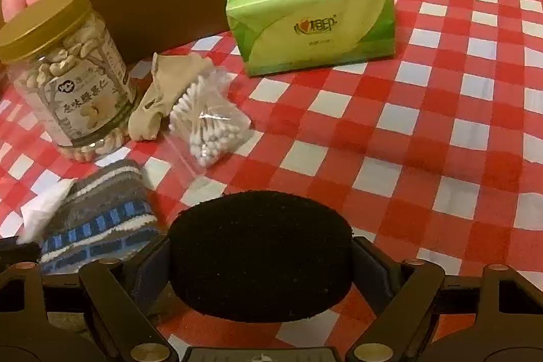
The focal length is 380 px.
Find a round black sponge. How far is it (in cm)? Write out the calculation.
Location: (255, 256)
Endpoints: (171, 256), (351, 256)
Span in the image = 351 - 171 = 180 px
Actual span: about 6.2 cm
Depth = focal length * actual span / span in the image = 380 * 6.2 / 180 = 13.1 cm
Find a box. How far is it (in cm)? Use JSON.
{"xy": [317, 5], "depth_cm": 27.5}
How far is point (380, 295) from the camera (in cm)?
10.1
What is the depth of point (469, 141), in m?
0.24
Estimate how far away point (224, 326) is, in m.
0.20
